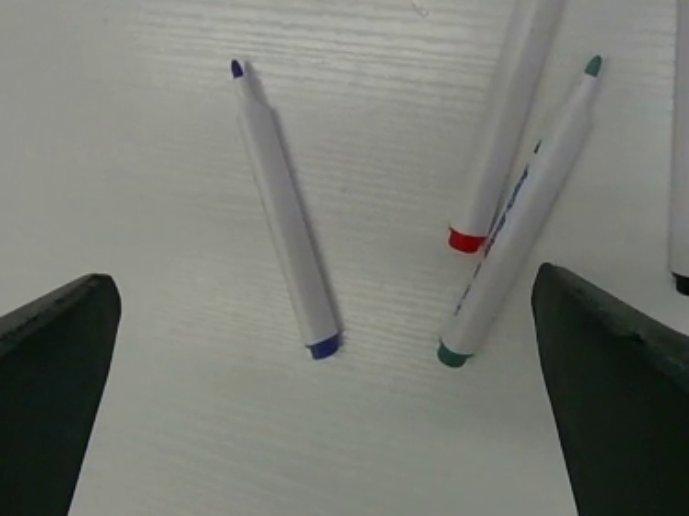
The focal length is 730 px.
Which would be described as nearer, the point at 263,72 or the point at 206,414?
the point at 263,72

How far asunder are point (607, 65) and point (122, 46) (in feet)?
0.586

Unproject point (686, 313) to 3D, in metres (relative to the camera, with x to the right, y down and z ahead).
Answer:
(0.107, 0.017, 0.227)

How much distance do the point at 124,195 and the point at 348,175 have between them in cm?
9.5

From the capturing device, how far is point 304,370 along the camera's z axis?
0.277 m

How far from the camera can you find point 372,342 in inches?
10.45

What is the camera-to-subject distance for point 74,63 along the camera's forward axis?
284 millimetres

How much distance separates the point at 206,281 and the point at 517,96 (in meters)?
0.137

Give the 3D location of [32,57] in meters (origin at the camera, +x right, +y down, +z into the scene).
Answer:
(-0.128, -0.082, 0.291)

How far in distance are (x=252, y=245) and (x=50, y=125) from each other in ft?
0.333

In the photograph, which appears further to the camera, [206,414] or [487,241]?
[206,414]

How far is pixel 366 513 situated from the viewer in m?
0.280

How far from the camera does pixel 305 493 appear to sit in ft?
0.942

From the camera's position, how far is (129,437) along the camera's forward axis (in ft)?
1.020

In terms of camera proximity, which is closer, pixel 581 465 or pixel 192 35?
pixel 581 465

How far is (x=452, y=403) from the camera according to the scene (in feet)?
0.852

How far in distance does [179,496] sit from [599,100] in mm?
225

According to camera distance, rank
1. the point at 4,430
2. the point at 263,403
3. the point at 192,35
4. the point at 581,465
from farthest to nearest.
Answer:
the point at 263,403, the point at 192,35, the point at 581,465, the point at 4,430

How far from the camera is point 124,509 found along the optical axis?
0.319 meters

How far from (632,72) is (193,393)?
201 mm

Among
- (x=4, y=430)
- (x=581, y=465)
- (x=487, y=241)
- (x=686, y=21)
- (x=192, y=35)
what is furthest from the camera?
(x=192, y=35)

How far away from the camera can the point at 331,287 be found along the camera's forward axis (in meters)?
0.266

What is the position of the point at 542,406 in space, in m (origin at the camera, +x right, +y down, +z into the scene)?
(0.067, 0.050, 0.249)
